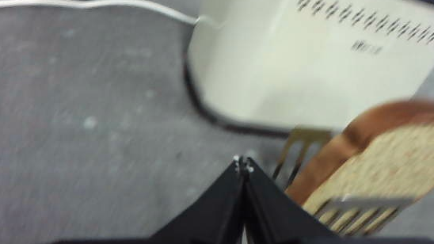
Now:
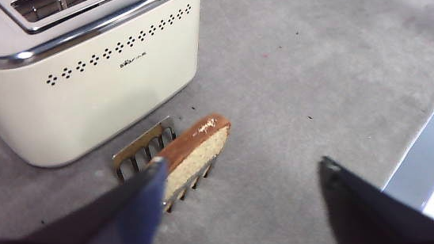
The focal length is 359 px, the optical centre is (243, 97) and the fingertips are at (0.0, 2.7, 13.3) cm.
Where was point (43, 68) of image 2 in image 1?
out of view
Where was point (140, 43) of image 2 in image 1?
[385, 34]
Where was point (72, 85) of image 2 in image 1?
[310, 25]
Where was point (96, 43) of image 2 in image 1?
out of view
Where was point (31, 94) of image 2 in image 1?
[275, 7]
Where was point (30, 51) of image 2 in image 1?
out of view
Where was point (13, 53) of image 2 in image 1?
out of view
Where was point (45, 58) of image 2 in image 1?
out of view
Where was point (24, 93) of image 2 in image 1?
[272, 0]
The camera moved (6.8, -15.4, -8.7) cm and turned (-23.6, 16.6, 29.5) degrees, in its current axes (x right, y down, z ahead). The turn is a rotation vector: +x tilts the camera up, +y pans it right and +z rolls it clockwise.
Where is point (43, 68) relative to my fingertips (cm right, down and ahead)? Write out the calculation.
In image 1: out of view, so can't triangulate
Estimated depth ≈ 29.4 cm
Right of the camera = (x − centre x) × depth / focal length = (43 − 243) × 29.4 / 359 = -16.4 cm
Down from the camera = (y − centre y) × depth / focal length = (68 − 97) × 29.4 / 359 = -2.4 cm
From the fingertips = (right, down, depth) − fingertips = (-16.4, -2.4, 29.4) − (0.0, 2.7, 13.3) = (-16.4, -5.1, 16.1) cm
Between the fingers? no
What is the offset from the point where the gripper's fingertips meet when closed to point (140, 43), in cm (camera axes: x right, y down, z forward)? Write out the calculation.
In image 1: (385, 34)
Lens distortion: small
Without the rotation = (385, 34) rotated by (23.6, -16.6, -29.5) degrees = (197, -174)
Shift in y = -174 − 43 = -217 px
Pixels from centre = -174 − 97 = -271 px
Depth = (focal length × move down − pixels from centre × move ahead) / shift = (359 × (-15.4) − (-271) × (-8.7)) / (-217) = (-5528.6 − 2357.7) / (-217) = -7886.3 / (-217) = 36.3 cm
Right of the camera = (x − centre x) × depth / focal length = (140 − 243) × 36.3 / 359 = -10.4 cm
Down from the camera = (y − centre y) × depth / focal length = (43 − 97) × 36.3 / 359 = -5.5 cm
From the fingertips = (right, down, depth) − fingertips = (-10.4, -5.5, 36.3) − (0.0, 2.7, 13.3) = (-10.4, -8.2, 23.0) cm
Between the fingers? no
